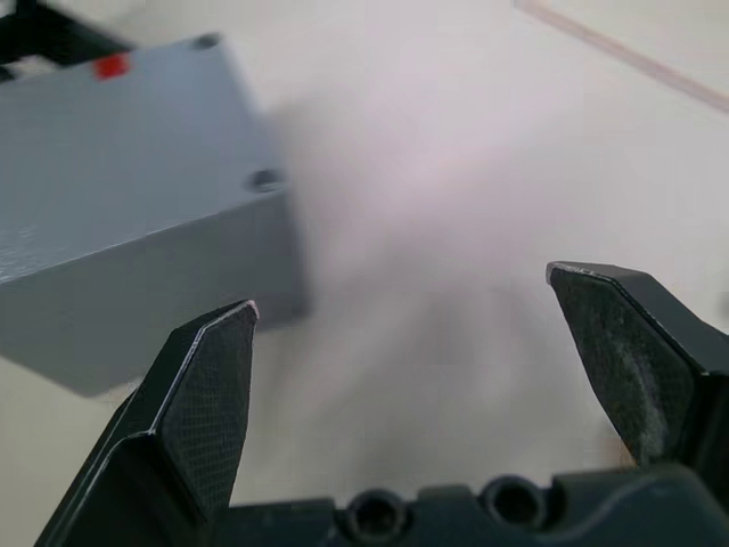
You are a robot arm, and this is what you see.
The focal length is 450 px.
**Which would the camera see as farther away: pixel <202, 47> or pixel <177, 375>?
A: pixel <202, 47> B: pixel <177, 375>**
A

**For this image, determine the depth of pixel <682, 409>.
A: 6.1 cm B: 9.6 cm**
A

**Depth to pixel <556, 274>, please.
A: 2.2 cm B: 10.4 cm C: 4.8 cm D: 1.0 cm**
B

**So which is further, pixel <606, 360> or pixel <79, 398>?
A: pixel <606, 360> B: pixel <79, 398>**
B

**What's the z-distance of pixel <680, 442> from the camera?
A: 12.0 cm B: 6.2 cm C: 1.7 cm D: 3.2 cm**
B

